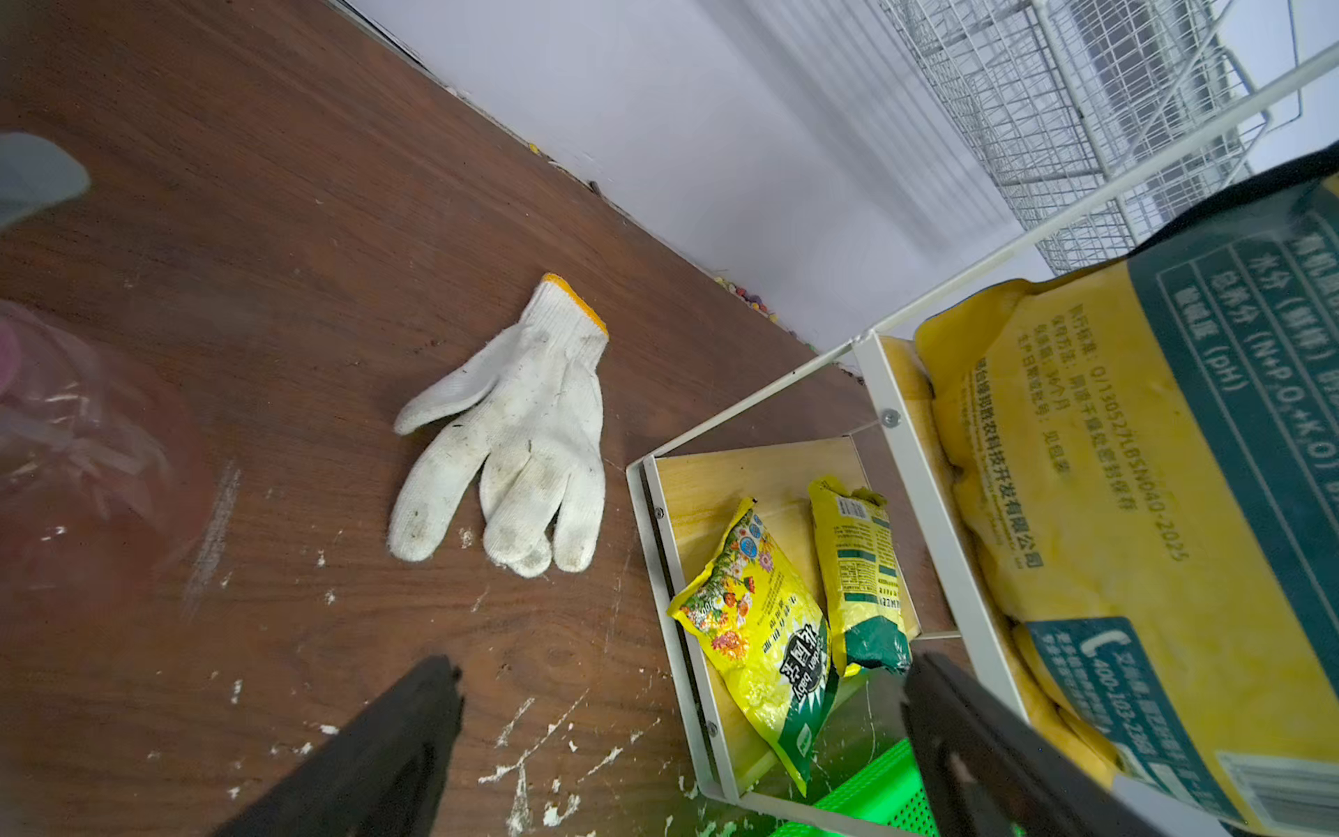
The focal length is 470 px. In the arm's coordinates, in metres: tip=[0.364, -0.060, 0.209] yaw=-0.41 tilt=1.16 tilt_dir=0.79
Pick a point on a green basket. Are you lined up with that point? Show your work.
Green basket: pixel (881, 794)
Where the gripper would land if lowered straight down: (412, 706)
Error right in the image ~ 0.255 m
Error up in the image ~ -0.041 m
Image right, in the arm's axes = (cos(yaw), sin(yaw)) = (cos(-0.41), sin(-0.41)) = (0.917, -0.399)
Image up, in the arm's axes = (-sin(yaw), cos(yaw)) = (0.399, 0.917)
Move = error right * image right + error up * image up = 0.255 * (0.917, -0.399) + (-0.041) * (0.399, 0.917) = (0.217, -0.139) m
Target = tip + move = (0.364, -0.060) + (0.217, -0.139) = (0.581, -0.199) m
Distance to move = sqrt(0.217**2 + (-0.139)**2) = 0.258 m
Lined up (within 0.02 m)? 0.258 >= 0.02, so no
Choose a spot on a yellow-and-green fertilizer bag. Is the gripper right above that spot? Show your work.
Yellow-and-green fertilizer bag: pixel (750, 612)
Where the gripper would land if lowered straight down: (412, 706)
Error right in the image ~ 0.168 m
Error up in the image ~ 0.049 m
Image right, in the arm's axes = (cos(yaw), sin(yaw)) = (cos(-0.41), sin(-0.41)) = (0.917, -0.399)
Image up, in the arm's axes = (-sin(yaw), cos(yaw)) = (0.399, 0.917)
Move = error right * image right + error up * image up = 0.168 * (0.917, -0.399) + 0.049 * (0.399, 0.917) = (0.174, -0.022) m
Target = tip + move = (0.364, -0.060) + (0.174, -0.022) = (0.538, -0.082) m
Distance to move = sqrt(0.174**2 + (-0.022)**2) = 0.175 m
Lined up (within 0.02 m)? 0.175 >= 0.02, so no
